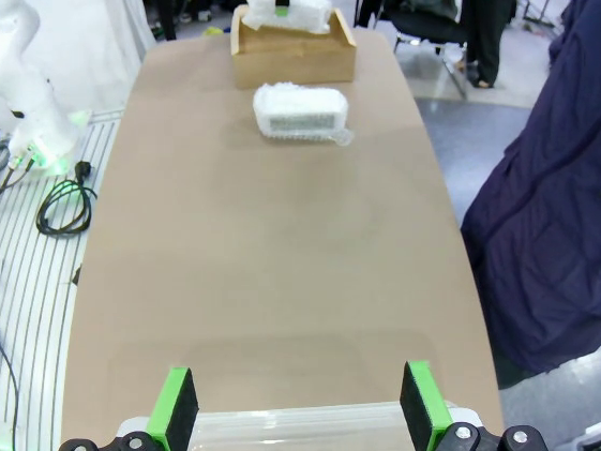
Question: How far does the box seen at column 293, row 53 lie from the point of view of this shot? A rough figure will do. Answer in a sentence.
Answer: The box seen at column 293, row 53 is at a depth of 674 mm.

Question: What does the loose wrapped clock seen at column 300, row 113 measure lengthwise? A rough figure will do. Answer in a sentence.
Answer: The actual length of the loose wrapped clock seen at column 300, row 113 is close to 155 mm.

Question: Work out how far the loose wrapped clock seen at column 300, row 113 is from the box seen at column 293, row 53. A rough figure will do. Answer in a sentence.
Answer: The loose wrapped clock seen at column 300, row 113 and the box seen at column 293, row 53 sit about 176 mm from each other.

